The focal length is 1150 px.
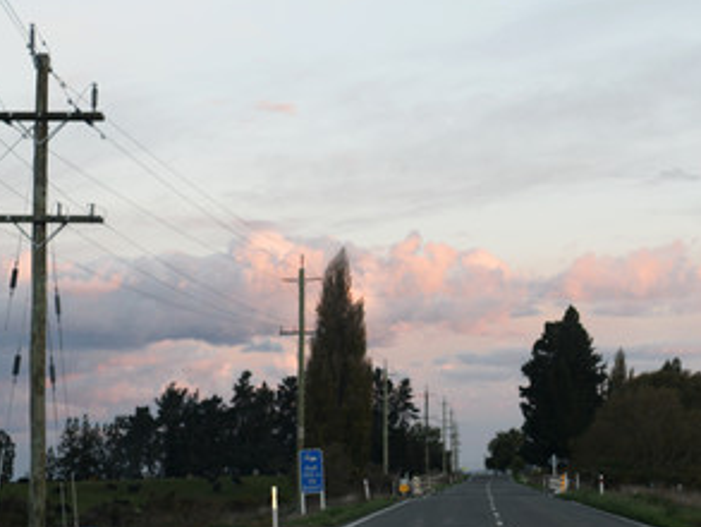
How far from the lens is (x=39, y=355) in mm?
25066

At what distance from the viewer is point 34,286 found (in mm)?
25422

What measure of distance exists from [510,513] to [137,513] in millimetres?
28108

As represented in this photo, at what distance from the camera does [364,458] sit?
74.5m

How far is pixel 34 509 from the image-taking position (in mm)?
25208

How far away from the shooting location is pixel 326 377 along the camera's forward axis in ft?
244

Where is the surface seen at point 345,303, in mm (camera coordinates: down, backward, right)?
(2648, -76544, -204)

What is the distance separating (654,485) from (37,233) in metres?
51.7

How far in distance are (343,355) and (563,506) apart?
99.2 feet

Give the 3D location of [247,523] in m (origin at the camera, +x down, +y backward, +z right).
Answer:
(7.84, -35.08, -3.03)

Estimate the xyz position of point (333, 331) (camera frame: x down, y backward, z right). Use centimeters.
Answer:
(450, -7571, -98)

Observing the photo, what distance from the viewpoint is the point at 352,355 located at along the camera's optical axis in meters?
75.5

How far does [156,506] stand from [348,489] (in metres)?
11.8

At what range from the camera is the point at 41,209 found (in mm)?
25878

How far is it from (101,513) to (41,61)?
43.8m

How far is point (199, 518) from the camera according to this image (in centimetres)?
4540

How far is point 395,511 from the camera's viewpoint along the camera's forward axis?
155 ft
